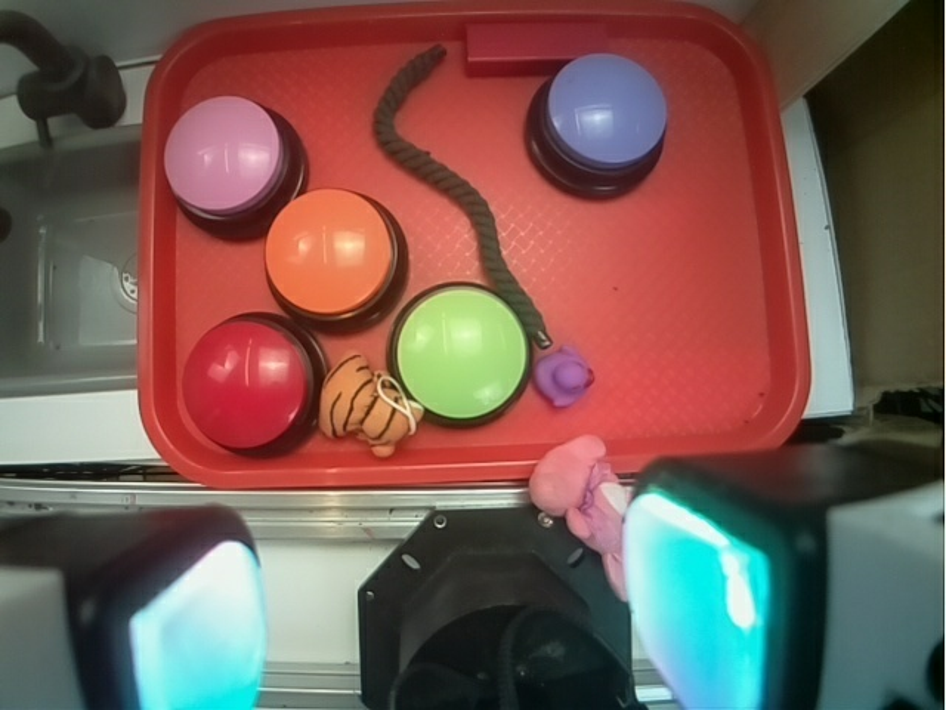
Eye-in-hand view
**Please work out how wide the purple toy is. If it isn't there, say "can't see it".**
Looks like 33 mm.

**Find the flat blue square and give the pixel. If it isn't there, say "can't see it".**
can't see it

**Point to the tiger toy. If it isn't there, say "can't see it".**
<367, 407>

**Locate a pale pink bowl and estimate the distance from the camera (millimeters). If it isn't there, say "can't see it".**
can't see it

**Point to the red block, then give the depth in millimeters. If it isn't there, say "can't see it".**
<535, 45>, 298 mm

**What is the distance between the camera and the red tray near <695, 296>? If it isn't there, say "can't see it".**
Looks like 303 mm.

